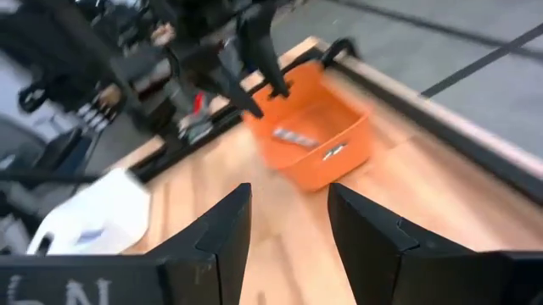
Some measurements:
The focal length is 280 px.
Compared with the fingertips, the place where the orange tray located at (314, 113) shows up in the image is higher.
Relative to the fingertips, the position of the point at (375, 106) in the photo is higher.
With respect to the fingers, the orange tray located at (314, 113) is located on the right.
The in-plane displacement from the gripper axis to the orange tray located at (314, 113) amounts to 6.8cm right and 5.6cm down.
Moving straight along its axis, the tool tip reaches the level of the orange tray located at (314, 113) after 38.3cm.
